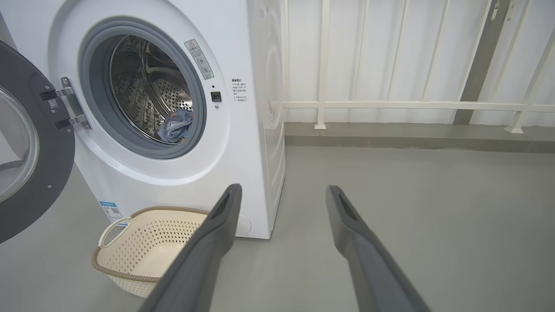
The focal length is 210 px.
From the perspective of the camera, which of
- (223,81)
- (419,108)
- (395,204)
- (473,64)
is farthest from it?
(419,108)

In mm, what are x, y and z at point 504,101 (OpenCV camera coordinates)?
(1268, -297, 1113)

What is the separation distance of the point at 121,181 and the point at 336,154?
958mm

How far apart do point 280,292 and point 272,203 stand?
0.787ft

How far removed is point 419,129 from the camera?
50.26 inches

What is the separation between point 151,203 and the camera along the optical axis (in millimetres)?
631

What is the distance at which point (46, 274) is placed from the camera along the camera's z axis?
0.579 metres

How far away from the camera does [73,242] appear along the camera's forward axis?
68.9 cm

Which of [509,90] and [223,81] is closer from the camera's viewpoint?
[223,81]

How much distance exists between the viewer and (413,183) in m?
0.891

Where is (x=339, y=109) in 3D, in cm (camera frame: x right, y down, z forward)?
(39.2, -27.7, 131.1)

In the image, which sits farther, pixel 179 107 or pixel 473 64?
pixel 473 64

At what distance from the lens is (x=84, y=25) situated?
16.47 inches

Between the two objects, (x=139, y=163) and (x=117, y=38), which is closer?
(x=117, y=38)

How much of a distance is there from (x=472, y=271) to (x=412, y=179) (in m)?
0.444

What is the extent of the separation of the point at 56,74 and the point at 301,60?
0.973 m

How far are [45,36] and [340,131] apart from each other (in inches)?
49.08

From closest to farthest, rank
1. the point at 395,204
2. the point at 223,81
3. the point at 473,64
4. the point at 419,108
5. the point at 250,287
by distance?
the point at 223,81 < the point at 250,287 < the point at 395,204 < the point at 473,64 < the point at 419,108

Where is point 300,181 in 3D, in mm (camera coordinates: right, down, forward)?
(108, 118, 939)

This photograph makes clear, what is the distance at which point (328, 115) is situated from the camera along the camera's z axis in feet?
4.441

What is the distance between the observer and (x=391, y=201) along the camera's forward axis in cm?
79.0

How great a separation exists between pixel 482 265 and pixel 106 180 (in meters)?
1.075

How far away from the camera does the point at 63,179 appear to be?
1.635 ft
